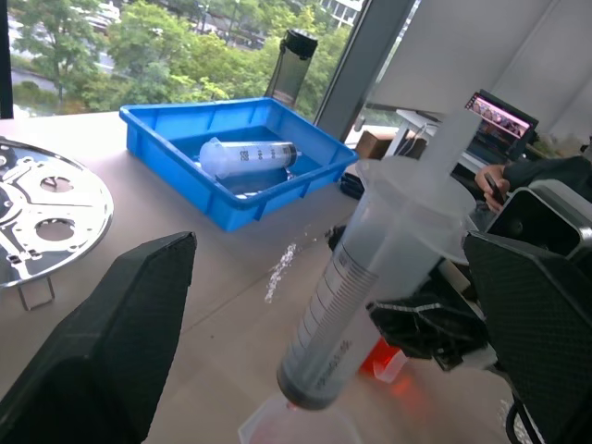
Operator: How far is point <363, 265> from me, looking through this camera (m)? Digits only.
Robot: 0.203
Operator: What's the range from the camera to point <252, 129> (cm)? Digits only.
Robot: 72.2
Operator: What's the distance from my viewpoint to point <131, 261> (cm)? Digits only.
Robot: 7.4
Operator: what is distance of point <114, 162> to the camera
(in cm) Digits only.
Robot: 47.6
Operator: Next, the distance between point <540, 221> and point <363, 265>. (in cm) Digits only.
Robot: 8.7
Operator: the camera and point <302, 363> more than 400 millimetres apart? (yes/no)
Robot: no
